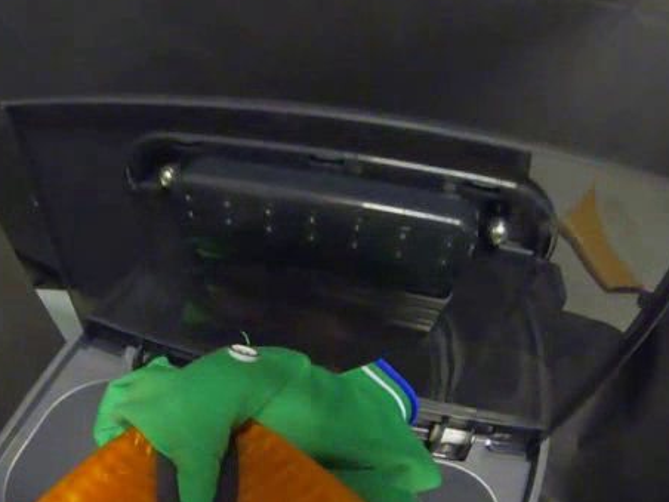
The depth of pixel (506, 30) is 0.55m.
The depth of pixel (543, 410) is 0.32m.
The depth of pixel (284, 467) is 0.11m.
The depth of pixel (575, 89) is 0.61m.
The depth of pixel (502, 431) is 0.34m.
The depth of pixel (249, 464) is 0.11m.
